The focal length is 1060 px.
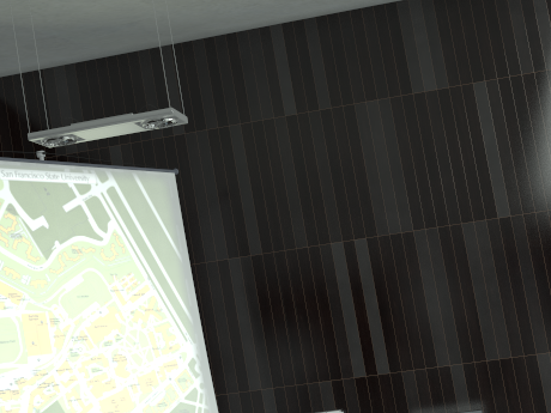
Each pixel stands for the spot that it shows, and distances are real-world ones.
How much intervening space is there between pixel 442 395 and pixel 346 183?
1.48m

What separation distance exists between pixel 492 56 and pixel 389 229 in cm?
128

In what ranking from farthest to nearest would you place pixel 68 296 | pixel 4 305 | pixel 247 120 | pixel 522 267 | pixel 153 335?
1. pixel 247 120
2. pixel 522 267
3. pixel 153 335
4. pixel 68 296
5. pixel 4 305

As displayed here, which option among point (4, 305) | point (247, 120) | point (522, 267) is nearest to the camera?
point (4, 305)

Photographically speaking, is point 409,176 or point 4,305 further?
point 409,176

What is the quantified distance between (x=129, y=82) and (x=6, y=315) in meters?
2.55

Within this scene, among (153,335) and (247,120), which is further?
(247,120)

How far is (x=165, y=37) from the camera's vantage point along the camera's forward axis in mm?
6903

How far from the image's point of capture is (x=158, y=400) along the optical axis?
5.85m

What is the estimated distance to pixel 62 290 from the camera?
5487 millimetres

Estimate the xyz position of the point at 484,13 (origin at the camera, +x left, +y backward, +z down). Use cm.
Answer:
(-134, -686, -123)

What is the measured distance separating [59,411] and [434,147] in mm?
2947

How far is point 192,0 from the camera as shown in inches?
225

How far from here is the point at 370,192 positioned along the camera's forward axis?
6851 millimetres

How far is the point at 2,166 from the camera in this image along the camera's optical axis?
211 inches

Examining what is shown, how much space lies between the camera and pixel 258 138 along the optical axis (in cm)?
704

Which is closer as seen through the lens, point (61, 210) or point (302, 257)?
point (61, 210)

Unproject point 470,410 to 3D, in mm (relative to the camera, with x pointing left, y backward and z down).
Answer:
(-1221, -6592, 1276)

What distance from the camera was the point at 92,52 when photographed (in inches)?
276

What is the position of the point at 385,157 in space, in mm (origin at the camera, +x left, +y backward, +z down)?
(-706, -6859, -315)

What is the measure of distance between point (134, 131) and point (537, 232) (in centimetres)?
321

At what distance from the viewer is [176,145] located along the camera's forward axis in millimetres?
7149

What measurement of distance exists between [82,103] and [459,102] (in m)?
2.55
